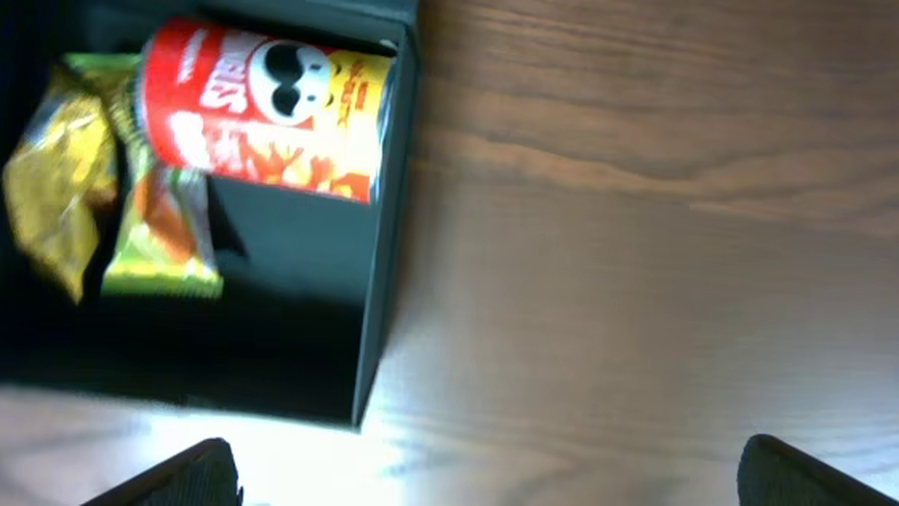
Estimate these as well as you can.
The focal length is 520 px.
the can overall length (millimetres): 99
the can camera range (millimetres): 214
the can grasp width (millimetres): 63
